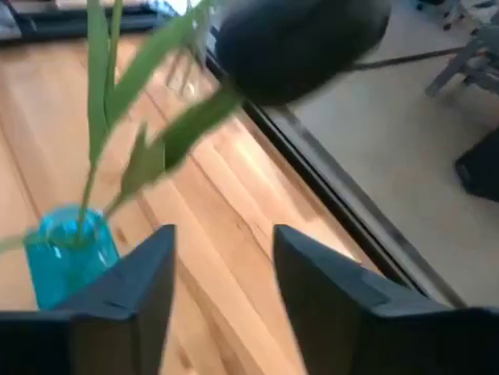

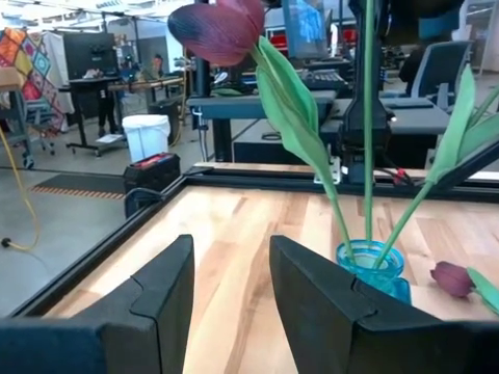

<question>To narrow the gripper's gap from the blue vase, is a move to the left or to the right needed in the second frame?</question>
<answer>right</answer>
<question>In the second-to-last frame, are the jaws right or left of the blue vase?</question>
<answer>right</answer>
